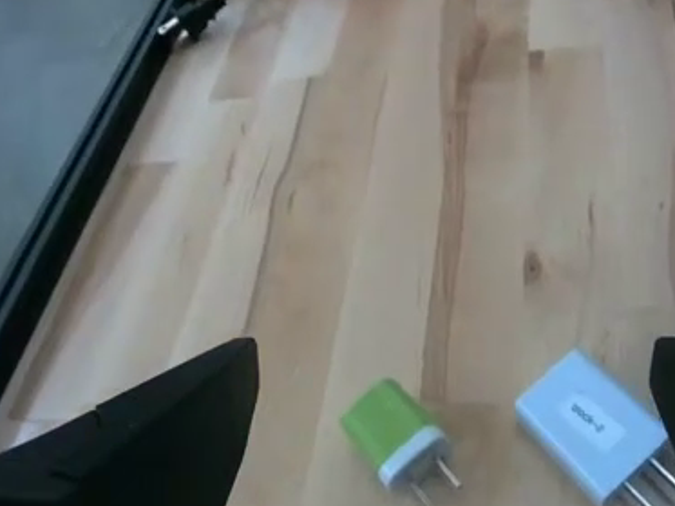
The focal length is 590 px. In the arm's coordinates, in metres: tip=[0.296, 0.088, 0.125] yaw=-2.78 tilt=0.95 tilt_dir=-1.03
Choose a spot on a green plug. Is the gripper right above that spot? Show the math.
Green plug: pixel (391, 432)
Spot straight below the gripper: (523, 503)
Error right in the picture ~ -0.045 m
Error up in the picture ~ 0.022 m
Picture right, in the arm's axes = (cos(yaw), sin(yaw)) = (cos(-2.78), sin(-2.78)) = (-0.935, -0.354)
Picture up, in the arm's axes = (-sin(yaw), cos(yaw)) = (0.354, -0.935)
Move = error right * picture right + error up * picture up = -0.045 * (-0.935, -0.354) + 0.022 * (0.354, -0.935) = (0.050, -0.005) m
Target = tip + move = (0.296, 0.088) + (0.050, -0.005) = (0.346, 0.083) m
Length of the move = sqrt(0.050**2 + (-0.005)**2) = 0.050 m
Lined up (within 0.02 m)? 0.050 >= 0.02, so no
